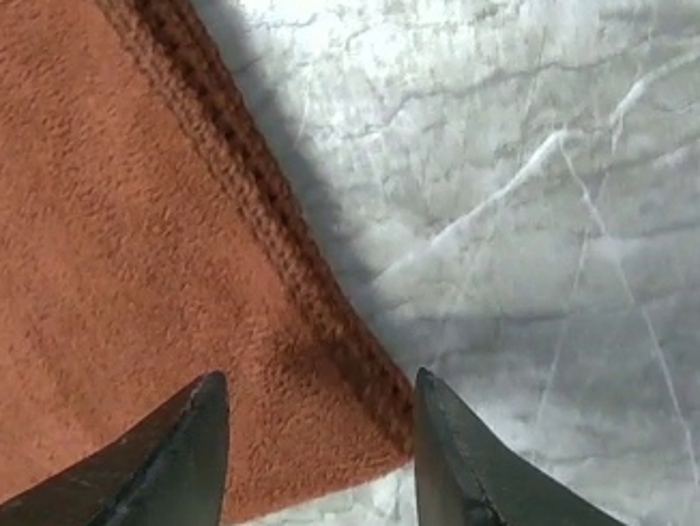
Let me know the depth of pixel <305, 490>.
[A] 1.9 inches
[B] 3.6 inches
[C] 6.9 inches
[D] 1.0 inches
[C]
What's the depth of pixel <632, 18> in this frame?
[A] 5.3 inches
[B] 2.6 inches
[A]
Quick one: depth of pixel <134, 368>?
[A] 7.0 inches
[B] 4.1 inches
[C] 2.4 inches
[A]
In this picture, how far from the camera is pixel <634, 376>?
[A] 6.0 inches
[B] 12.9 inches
[A]
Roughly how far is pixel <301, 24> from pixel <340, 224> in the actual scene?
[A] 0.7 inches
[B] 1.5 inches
[B]
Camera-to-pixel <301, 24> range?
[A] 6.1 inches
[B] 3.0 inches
[A]
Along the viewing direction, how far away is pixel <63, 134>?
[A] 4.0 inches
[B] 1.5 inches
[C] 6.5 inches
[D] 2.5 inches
[C]
